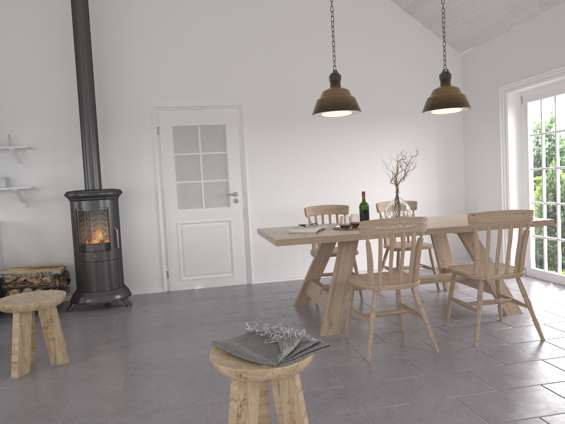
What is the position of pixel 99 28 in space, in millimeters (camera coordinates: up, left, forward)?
(1973, 1973, 5263)

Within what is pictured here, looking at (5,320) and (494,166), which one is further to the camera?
(494,166)

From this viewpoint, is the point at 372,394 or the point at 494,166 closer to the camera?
the point at 372,394

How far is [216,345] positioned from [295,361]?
380 millimetres

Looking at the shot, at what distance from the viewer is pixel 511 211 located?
325 centimetres

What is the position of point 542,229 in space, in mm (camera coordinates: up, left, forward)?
(-183, -2736, 5156)

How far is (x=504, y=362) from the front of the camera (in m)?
2.97

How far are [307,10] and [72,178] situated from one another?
326 centimetres

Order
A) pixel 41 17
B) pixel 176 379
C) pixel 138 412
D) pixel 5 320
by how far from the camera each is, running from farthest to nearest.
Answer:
1. pixel 41 17
2. pixel 5 320
3. pixel 176 379
4. pixel 138 412

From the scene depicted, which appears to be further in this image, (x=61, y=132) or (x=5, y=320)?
(x=61, y=132)

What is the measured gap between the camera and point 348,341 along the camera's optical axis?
3.51m

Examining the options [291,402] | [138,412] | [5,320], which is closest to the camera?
[291,402]

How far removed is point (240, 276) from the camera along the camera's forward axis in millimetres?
5689

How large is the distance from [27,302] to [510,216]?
323 centimetres

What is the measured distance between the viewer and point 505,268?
3356 millimetres

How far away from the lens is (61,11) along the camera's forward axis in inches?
204

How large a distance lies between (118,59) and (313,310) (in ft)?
11.1

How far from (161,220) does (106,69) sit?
1.74 metres

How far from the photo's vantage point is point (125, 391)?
284 cm

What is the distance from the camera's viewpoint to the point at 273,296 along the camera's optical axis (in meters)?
5.01

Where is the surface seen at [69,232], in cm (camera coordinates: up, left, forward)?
(-22, 231, 531)

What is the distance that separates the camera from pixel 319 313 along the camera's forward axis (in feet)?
14.0

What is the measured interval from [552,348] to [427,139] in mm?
3373
